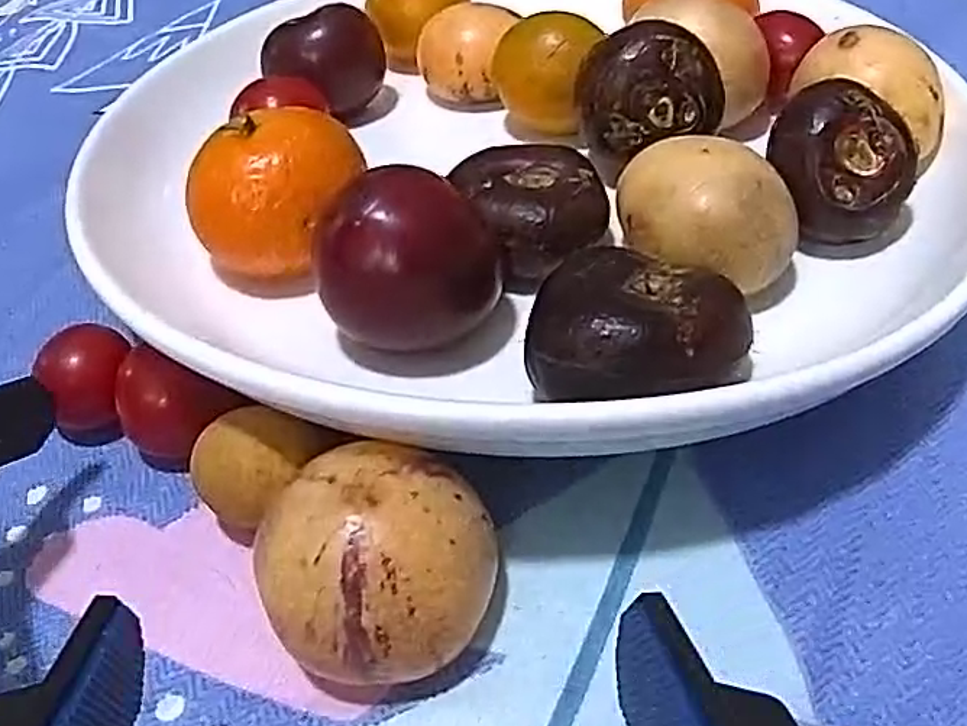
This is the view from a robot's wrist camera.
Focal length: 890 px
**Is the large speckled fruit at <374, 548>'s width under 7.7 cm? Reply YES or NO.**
YES

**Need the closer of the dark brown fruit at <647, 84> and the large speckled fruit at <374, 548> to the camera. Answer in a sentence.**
Of the dark brown fruit at <647, 84> and the large speckled fruit at <374, 548>, the shallower in depth is the large speckled fruit.

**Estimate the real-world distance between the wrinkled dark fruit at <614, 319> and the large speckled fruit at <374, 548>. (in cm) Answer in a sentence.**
The distance from the wrinkled dark fruit at <614, 319> to the large speckled fruit at <374, 548> is 6.1 cm.

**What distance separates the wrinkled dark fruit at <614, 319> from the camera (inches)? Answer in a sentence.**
In camera coordinates, the wrinkled dark fruit at <614, 319> has a depth of 6.3 in.

